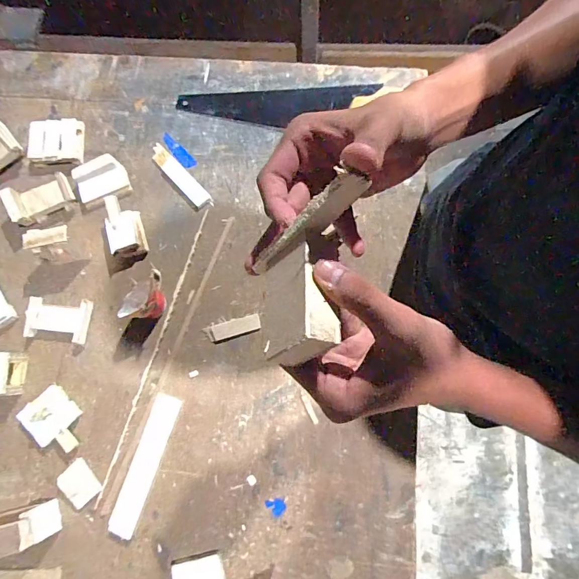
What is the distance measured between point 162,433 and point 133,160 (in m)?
0.451

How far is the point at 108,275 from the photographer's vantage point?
67.2 centimetres

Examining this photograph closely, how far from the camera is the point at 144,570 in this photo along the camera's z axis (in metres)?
0.582

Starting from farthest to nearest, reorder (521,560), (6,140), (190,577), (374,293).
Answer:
(521,560)
(6,140)
(190,577)
(374,293)

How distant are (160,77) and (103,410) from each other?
0.567 m

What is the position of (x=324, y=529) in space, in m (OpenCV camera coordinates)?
(0.051, 0.348, 0.584)

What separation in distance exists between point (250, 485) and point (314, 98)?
62.4cm

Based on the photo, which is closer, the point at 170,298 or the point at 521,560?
the point at 170,298

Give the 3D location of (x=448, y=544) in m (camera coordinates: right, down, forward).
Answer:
(0.487, 0.784, 1.242)

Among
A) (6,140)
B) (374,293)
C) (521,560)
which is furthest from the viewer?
(521,560)

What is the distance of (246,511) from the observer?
592 mm

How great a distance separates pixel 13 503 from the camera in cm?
60.0

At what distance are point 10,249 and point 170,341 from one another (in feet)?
1.057

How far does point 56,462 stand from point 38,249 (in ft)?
1.056

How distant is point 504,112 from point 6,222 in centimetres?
74.2

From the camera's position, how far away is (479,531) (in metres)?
1.256

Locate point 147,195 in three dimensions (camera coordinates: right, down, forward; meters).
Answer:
(-0.239, -0.158, 0.679)

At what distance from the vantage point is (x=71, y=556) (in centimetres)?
58.7

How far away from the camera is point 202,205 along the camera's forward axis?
66.6 centimetres

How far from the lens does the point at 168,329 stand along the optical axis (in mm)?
635

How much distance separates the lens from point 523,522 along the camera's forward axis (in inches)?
50.00

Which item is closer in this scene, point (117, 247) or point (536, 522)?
point (117, 247)

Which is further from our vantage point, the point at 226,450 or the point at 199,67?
the point at 199,67
